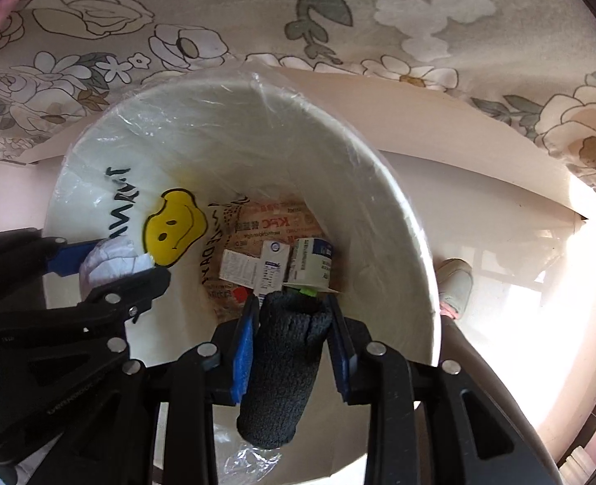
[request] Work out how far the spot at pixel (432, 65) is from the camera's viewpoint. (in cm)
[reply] 7.0 centimetres.
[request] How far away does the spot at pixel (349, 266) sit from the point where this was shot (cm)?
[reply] 28.6 centimetres.
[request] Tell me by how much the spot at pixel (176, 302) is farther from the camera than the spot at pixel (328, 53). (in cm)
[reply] 18.7 centimetres.
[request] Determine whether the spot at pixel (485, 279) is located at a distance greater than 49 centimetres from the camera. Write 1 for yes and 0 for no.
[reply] 0
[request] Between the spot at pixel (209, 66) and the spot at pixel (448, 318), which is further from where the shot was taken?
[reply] The spot at pixel (448, 318).
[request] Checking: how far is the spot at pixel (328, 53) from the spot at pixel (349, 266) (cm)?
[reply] 23.2 centimetres.
